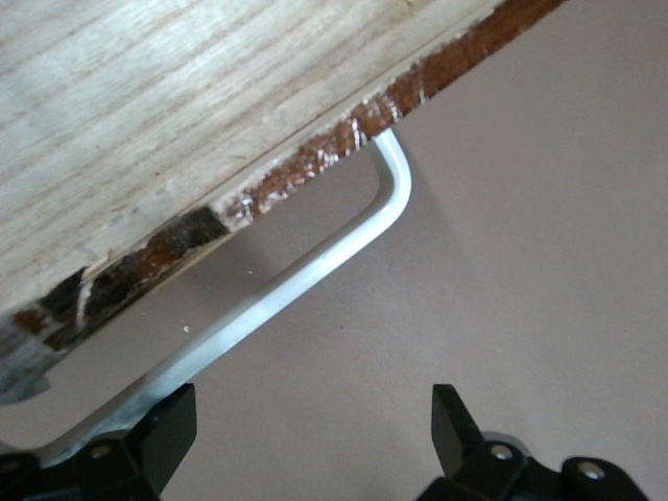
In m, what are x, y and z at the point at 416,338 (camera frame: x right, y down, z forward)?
(0.060, 0.063, 0.305)

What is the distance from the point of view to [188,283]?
0.26m

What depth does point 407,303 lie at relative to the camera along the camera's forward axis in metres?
0.30

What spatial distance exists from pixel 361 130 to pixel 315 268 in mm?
50

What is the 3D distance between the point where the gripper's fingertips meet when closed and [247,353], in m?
0.12

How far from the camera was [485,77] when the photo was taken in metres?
0.30

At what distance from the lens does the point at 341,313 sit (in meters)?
0.29

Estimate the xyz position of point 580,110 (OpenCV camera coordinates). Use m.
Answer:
(0.196, -0.117, 0.323)

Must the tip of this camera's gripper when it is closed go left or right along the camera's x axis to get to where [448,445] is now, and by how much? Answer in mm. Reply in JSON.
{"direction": "right", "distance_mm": 45}

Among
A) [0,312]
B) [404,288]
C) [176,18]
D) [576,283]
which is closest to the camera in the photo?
[0,312]

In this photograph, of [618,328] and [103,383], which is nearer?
[103,383]

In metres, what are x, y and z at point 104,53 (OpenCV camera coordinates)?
(-0.080, -0.069, 0.137)

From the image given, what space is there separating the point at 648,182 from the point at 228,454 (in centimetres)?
40.7

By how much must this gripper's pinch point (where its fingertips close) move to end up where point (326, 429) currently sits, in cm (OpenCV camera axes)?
(0.2, 6.5, 13.0)

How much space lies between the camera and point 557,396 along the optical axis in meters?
0.35

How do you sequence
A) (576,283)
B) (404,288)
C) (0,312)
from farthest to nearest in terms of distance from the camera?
1. (576,283)
2. (404,288)
3. (0,312)

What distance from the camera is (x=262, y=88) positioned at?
14.8cm

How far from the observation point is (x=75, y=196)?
139 millimetres

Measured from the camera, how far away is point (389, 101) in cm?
12.7

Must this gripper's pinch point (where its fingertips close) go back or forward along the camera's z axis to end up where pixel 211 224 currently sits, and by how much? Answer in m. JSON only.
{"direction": "back", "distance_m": 0.040}

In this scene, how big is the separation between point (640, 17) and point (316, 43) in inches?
13.05

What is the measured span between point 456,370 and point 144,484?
0.27 meters

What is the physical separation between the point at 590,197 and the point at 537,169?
59mm

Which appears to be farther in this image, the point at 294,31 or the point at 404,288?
the point at 404,288

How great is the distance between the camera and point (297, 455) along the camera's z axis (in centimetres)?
29.1

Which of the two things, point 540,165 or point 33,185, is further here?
point 540,165

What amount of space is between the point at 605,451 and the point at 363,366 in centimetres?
25.6
